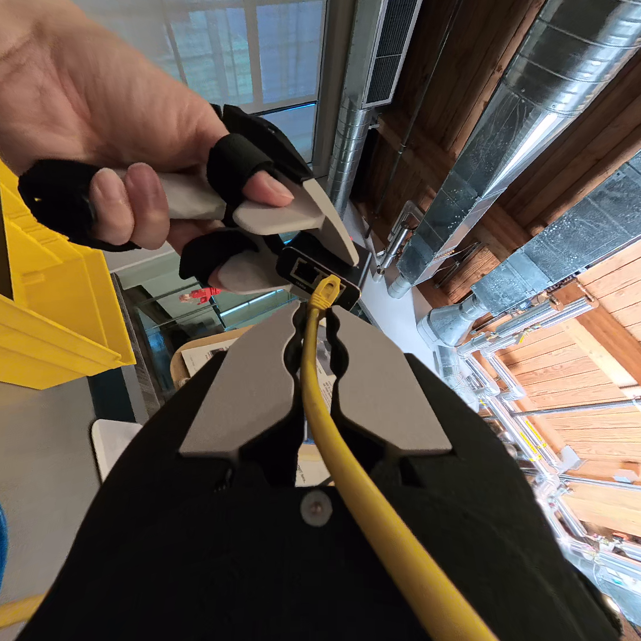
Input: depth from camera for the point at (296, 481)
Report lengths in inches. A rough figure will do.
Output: About 16 inches from the camera.
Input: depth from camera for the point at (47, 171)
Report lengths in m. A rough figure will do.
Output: 0.11 metres, roughly.
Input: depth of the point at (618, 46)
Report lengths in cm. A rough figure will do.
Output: About 111 centimetres.
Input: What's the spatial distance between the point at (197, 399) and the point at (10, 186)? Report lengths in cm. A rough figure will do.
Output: It comes to 43 centimetres.
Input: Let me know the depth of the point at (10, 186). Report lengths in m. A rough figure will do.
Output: 0.31 metres.
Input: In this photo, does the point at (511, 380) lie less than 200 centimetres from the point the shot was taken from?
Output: no
